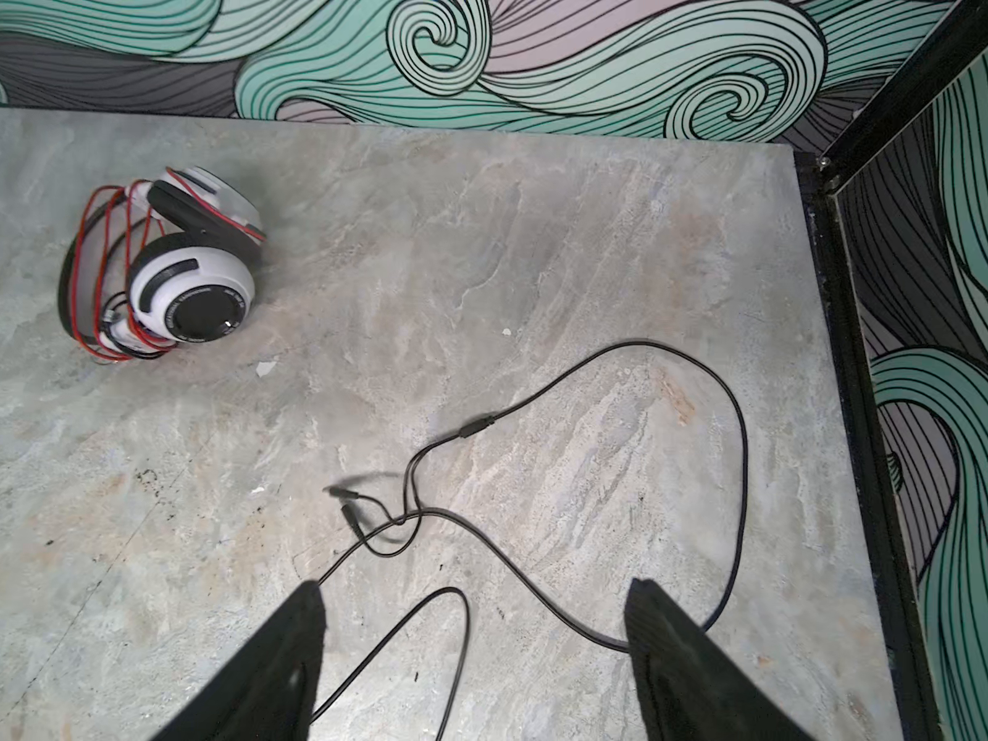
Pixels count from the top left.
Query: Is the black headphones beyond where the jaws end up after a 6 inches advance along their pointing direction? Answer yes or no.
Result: Yes
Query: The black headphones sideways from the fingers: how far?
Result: 9.9 inches left
